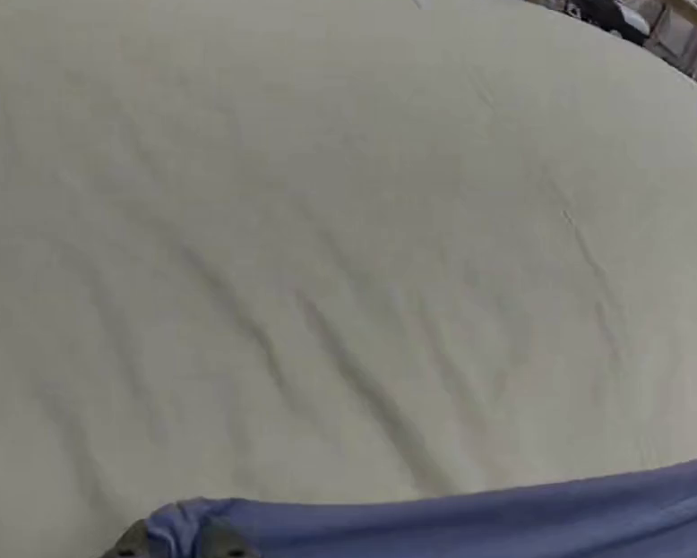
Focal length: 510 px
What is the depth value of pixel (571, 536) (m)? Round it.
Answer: 0.16 m
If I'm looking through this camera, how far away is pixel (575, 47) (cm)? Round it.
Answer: 77 cm
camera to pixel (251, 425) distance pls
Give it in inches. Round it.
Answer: 7 in
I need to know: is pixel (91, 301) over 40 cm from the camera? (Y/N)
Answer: N
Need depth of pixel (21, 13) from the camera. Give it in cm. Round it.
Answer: 34 cm
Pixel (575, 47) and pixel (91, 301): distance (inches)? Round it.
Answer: 34 in
